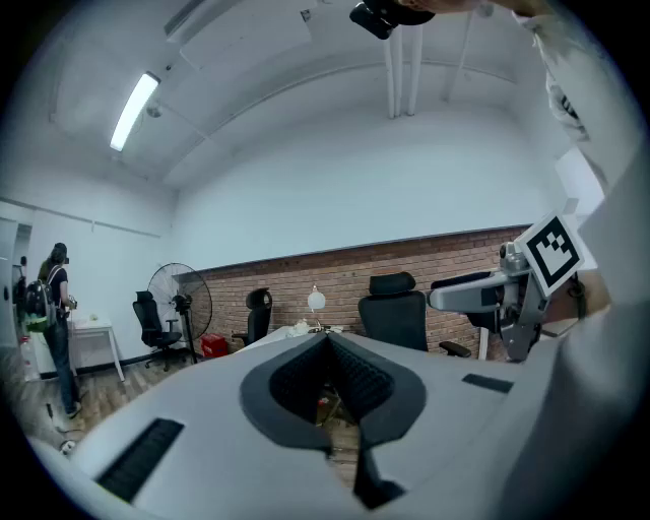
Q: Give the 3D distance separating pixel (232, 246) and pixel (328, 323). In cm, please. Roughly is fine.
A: Somewhere around 135 cm.
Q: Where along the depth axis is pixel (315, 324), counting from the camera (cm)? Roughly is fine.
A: Roughly 140 cm.
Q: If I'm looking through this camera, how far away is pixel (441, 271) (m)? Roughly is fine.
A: 1.16 m from the camera.
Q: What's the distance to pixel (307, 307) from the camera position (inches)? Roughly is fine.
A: Close to 57 in.
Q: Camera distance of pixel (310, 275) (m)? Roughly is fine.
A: That's 1.46 m.
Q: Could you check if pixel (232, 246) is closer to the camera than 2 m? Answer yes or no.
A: yes
